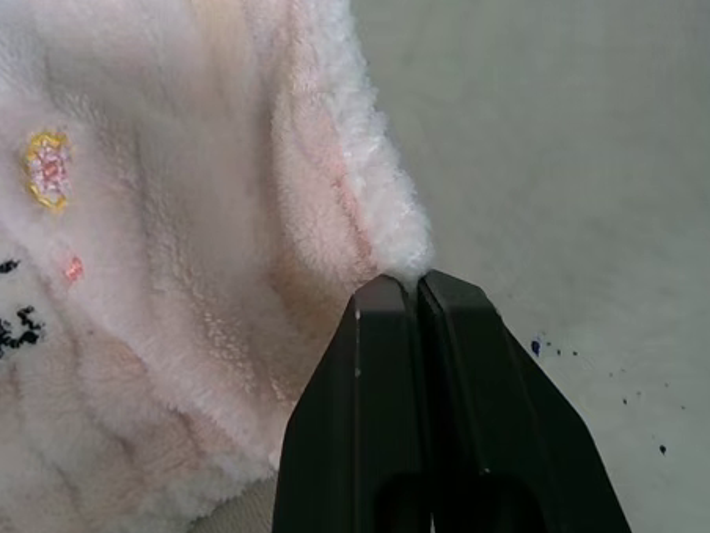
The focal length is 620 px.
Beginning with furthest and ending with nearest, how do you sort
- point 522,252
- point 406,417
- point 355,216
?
point 522,252, point 355,216, point 406,417

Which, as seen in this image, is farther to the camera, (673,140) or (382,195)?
(673,140)

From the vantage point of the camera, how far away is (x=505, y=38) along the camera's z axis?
148 mm

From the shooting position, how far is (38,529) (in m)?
0.095

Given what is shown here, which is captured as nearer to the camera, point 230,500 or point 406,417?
point 406,417

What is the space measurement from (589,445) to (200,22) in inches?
4.01

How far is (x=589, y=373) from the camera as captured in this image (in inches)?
5.18

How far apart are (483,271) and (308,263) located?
46 millimetres

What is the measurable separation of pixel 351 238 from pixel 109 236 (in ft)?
0.132

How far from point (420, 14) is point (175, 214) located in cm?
8.1

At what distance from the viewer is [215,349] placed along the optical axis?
3.83 inches

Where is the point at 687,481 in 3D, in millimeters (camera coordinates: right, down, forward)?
(68, 44, 128)

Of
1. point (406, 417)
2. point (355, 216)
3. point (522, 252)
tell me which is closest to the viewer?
point (406, 417)

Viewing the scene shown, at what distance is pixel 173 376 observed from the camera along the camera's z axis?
0.097 meters

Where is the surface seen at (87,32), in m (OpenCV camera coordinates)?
(-0.051, -0.045, 0.116)

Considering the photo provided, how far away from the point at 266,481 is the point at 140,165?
57mm

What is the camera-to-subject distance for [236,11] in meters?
0.119

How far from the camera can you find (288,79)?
112 millimetres

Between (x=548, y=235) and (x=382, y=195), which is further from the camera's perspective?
(x=548, y=235)

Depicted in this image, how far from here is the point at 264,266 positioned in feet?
0.343

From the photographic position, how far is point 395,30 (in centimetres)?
14.4

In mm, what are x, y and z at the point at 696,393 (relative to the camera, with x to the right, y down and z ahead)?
(72, 27, 132)

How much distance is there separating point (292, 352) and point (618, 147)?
93 mm
